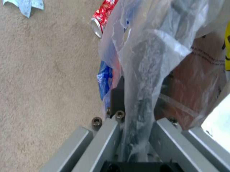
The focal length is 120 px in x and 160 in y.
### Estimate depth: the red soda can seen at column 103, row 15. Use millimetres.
approximately 352mm

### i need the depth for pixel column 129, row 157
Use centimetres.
approximately 8.7cm

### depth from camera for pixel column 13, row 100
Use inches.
approximately 13.3in

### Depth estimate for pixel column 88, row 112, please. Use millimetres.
approximately 380mm

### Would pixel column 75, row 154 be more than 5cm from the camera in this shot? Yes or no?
yes

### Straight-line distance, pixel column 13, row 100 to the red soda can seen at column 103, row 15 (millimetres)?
approximately 326mm

